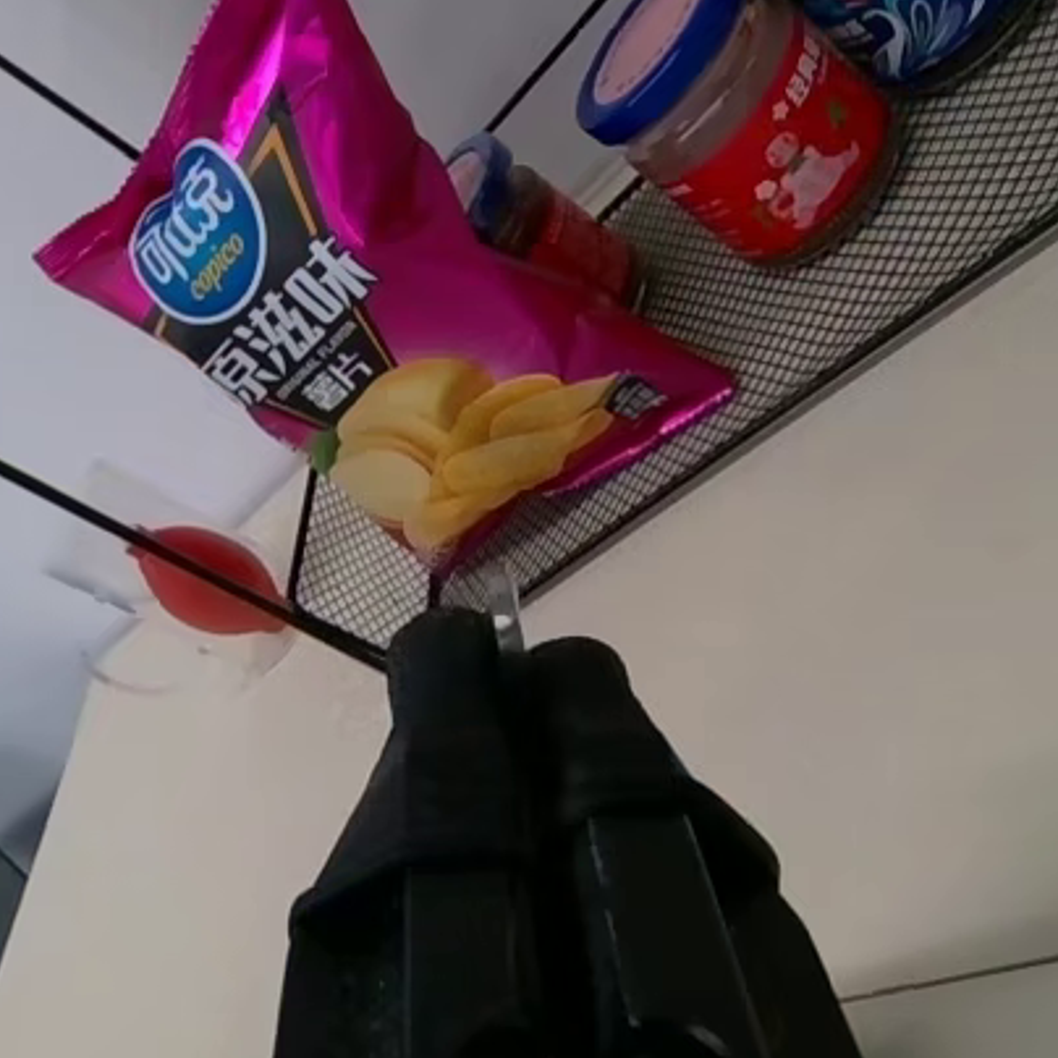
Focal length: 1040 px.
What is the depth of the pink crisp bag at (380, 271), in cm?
33.5
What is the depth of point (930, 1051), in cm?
19.5
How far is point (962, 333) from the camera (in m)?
0.267
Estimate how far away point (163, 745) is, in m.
0.665
